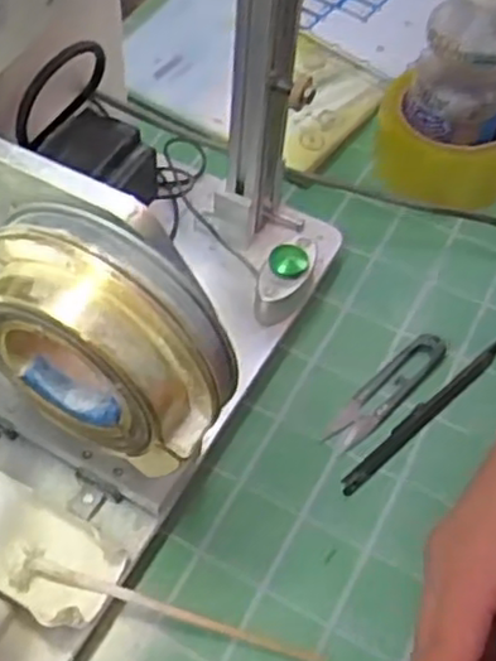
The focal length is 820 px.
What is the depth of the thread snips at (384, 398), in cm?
48.9
